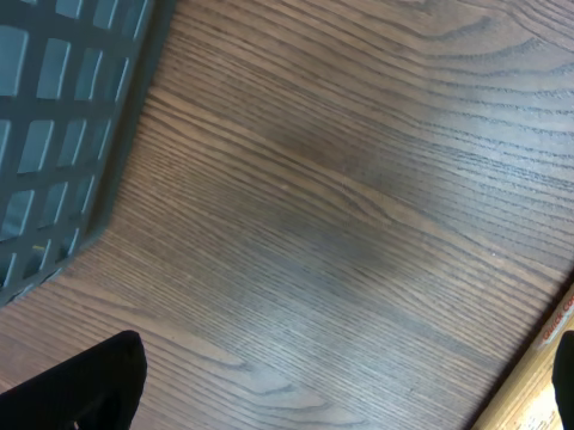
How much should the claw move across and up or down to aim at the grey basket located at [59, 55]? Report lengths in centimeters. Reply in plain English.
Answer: About 12.2 centimetres left and 6.2 centimetres up.
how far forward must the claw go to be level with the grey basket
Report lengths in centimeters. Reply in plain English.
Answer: 10.8 centimetres along the approach axis.
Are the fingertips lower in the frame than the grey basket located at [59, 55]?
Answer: Yes.
